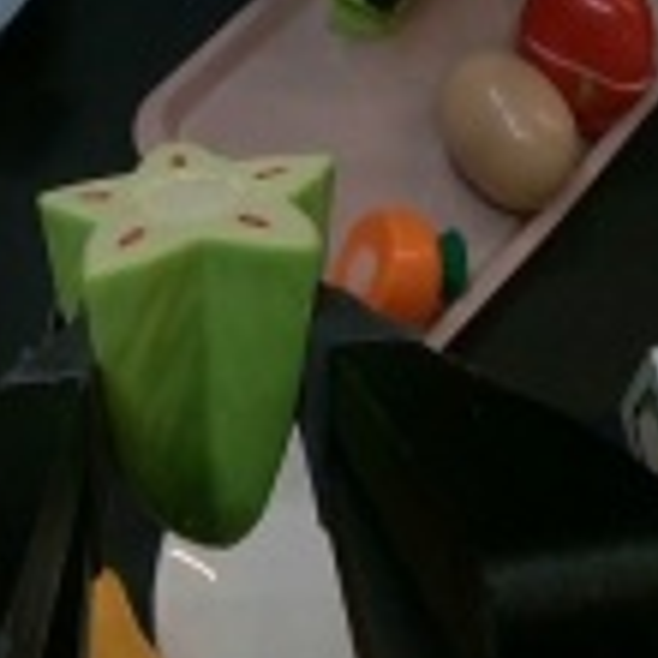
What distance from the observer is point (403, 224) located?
360mm

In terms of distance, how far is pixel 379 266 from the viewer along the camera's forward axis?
0.356 metres

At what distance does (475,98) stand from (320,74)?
0.251ft

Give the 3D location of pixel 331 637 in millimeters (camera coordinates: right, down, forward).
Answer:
(0, 77, 330)

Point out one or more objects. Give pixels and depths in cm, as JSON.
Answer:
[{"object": "red pepper", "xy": [589, 20], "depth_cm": 39.1}, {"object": "beige round fruit", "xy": [511, 128], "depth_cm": 38.1}]

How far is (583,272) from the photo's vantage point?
400mm

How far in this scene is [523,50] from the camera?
40.4 centimetres

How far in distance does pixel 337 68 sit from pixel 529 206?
9.9 centimetres

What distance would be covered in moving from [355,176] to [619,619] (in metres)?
0.336

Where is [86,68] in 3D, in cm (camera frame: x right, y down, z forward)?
(-11.2, -9.1, 42.2)

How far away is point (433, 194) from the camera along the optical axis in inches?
16.02

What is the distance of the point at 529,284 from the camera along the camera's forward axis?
39.6cm

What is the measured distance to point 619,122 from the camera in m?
0.407

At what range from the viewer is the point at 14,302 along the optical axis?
1.236ft

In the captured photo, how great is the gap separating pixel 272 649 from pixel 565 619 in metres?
0.259
